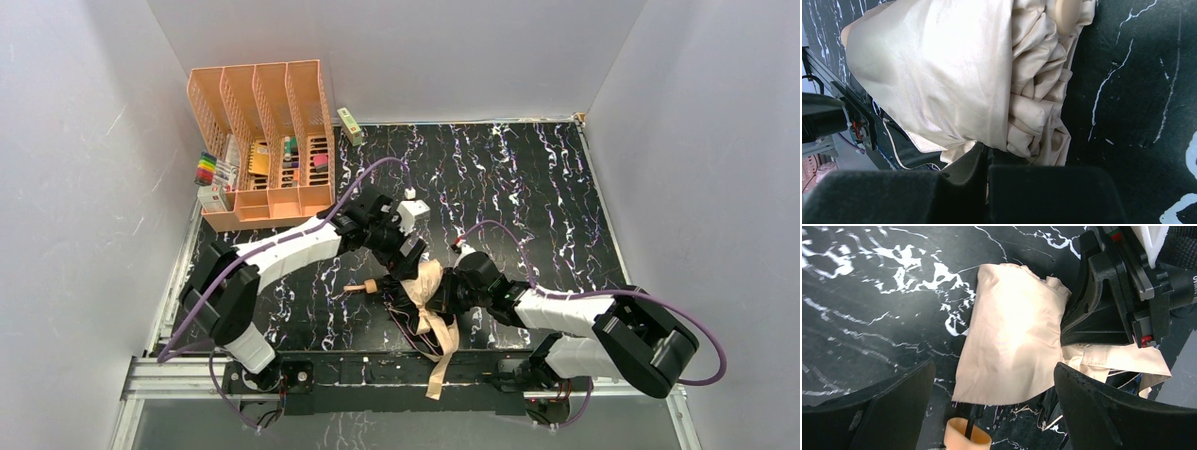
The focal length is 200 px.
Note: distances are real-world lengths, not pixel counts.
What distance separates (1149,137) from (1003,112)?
7.2 cm

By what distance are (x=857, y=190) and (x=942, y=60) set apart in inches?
2.18

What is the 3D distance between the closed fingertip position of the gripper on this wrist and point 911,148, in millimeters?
166

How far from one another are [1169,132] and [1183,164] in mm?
15

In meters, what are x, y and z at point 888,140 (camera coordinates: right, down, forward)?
(-0.177, 0.041, 0.319)

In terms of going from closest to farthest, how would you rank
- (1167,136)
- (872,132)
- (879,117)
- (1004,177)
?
(1004,177), (1167,136), (879,117), (872,132)

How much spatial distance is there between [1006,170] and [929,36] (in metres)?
0.065

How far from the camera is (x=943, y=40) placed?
0.075m

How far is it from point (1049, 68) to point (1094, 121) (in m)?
0.047

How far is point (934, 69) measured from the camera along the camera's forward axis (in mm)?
79

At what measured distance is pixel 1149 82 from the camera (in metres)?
0.088

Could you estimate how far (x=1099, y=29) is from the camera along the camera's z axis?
0.095 metres

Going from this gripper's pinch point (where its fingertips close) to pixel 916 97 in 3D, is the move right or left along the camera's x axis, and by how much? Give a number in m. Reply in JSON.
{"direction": "left", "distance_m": 0.030}

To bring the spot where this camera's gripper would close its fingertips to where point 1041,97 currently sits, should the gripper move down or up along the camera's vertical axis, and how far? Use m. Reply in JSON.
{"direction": "up", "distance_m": 0.024}

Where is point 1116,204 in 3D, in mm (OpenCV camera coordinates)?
(18, 14, 31)

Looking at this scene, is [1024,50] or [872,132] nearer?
[1024,50]

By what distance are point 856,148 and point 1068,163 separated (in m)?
0.511

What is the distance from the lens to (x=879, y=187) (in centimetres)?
3.2

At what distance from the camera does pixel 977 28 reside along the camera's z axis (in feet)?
0.221

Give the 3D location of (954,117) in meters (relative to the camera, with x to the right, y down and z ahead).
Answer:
(-0.019, 0.001, 0.085)

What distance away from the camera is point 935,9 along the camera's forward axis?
75 mm

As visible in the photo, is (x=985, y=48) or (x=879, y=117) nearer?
(x=985, y=48)

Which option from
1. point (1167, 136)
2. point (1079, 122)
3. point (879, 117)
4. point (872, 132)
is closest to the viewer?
point (1167, 136)

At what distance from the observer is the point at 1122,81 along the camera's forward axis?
0.310 ft

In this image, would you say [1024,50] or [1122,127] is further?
[1122,127]

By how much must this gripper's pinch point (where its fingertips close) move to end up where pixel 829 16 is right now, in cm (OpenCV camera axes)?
(-27.8, -18.2, 18.7)

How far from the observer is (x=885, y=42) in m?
0.090
